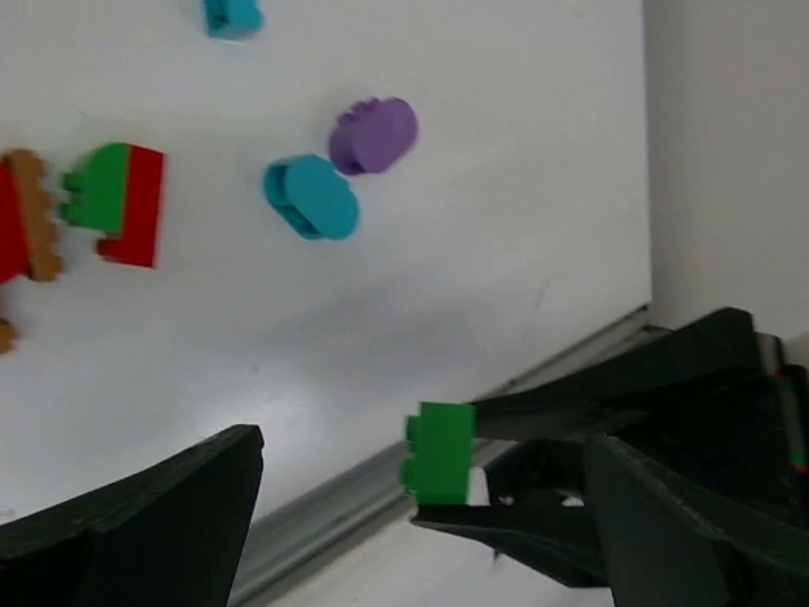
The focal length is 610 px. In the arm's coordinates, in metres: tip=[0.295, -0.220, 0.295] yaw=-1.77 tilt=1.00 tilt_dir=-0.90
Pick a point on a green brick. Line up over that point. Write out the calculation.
Green brick: pixel (440, 431)
Spot straight below the gripper: (87, 337)
Error right in the image ~ 0.048 m
Error up in the image ~ -0.015 m
Image right, in the arm's axes = (cos(yaw), sin(yaw)) = (cos(-1.77), sin(-1.77)) = (-0.198, -0.980)
Image up, in the arm's axes = (-sin(yaw), cos(yaw)) = (0.980, -0.198)
Move = error right * image right + error up * image up = 0.048 * (-0.198, -0.980) + (-0.015) * (0.980, -0.198) = (-0.024, -0.044) m
Target = tip + move = (0.295, -0.220) + (-0.024, -0.044) = (0.271, -0.264) m
Distance to move = sqrt((-0.024)**2 + (-0.044)**2) = 0.050 m
Lined up to begin with (within 0.02 m)? 0.050 >= 0.02, so no
